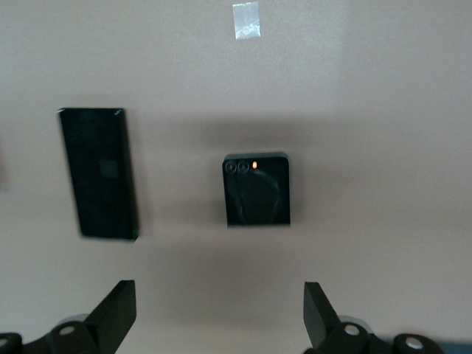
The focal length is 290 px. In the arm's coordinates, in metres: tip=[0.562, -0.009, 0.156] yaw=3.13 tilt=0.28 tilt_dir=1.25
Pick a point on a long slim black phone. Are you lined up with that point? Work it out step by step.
Long slim black phone: pixel (99, 172)
Going straight down, the gripper lands at: (240, 188)
Offset right in the picture ~ -0.160 m
Offset up in the picture ~ 0.014 m
Picture right, in the arm's axes = (cos(yaw), sin(yaw)) = (cos(3.13), sin(3.13)) = (-1.000, 0.012)
Picture up, in the arm's axes = (-sin(yaw), cos(yaw)) = (-0.012, -1.000)
Move = offset right * picture right + offset up * picture up = -0.160 * (-1.000, 0.012) + 0.014 * (-0.012, -1.000) = (0.160, -0.016) m
Goal = tip + move = (0.562, -0.009) + (0.160, -0.016) = (0.722, -0.025) m
Length of the move = sqrt(0.160**2 + (-0.016)**2) = 0.161 m
Lined up (within 0.02 m)? 0.161 >= 0.02, so no
